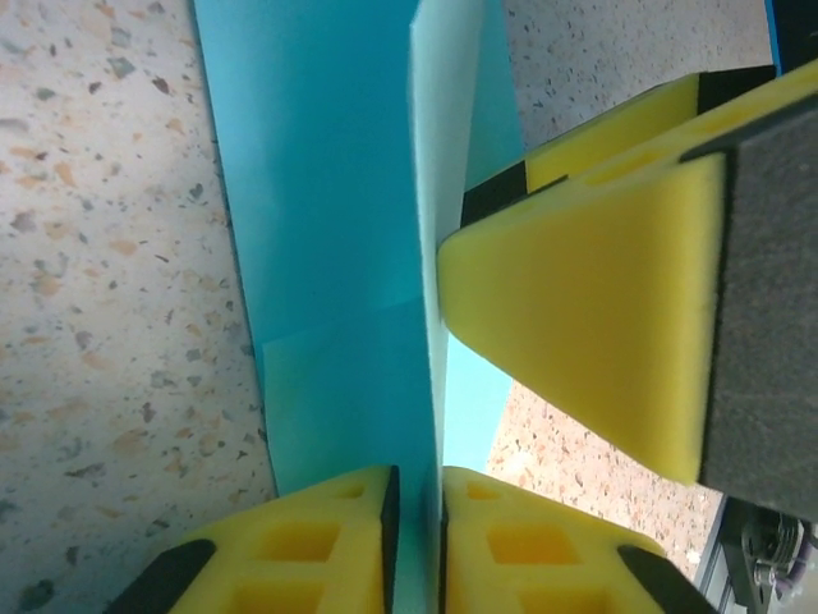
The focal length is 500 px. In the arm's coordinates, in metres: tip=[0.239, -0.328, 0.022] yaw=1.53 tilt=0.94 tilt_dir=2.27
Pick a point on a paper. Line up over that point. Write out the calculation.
Paper: at (334, 192)
Where the gripper would land: (372, 477)
Offset right in the picture: about -0.017 m
Offset up in the picture: about 0.053 m
Picture right, in the arm's axes = (cos(yaw), sin(yaw)) = (cos(1.53), sin(1.53)) = (0.041, 0.999)
Picture up, in the arm's axes = (-sin(yaw), cos(yaw)) = (-0.999, 0.041)
Move = offset right * picture right + offset up * picture up = -0.017 * (0.041, 0.999) + 0.053 * (-0.999, 0.041) = (-0.054, -0.015) m
New position = tip + move = (0.239, -0.328) + (-0.054, -0.015) = (0.185, -0.343) m
Length of the move = sqrt((-0.054)^2 + (-0.015)^2) = 0.056 m
Lined up already (within 0.02 m)? 0.056 >= 0.02, so no
